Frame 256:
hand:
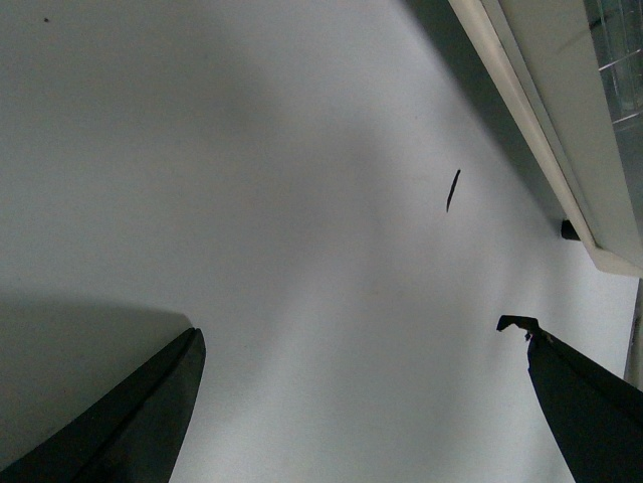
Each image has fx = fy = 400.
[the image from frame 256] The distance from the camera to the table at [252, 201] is 11.0 centimetres.
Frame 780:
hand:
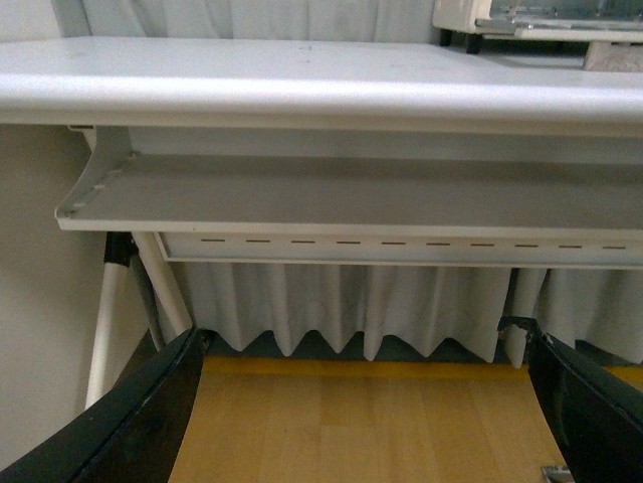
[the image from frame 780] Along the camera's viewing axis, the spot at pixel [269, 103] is 28.6 centimetres out.
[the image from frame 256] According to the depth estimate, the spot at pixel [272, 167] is 11.4 centimetres from the camera.
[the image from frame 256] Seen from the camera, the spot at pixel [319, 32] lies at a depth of 12.3 centimetres.
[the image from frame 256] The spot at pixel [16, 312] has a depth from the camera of 7.6 centimetres.
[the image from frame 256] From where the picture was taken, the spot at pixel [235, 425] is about 11.1 centimetres away.
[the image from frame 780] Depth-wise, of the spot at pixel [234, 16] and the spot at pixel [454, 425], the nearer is the spot at pixel [234, 16].
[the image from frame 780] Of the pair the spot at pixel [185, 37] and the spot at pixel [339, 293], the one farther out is the spot at pixel [339, 293].
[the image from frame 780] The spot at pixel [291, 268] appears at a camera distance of 87.8 centimetres.
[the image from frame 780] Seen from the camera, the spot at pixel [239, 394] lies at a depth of 85.4 centimetres.
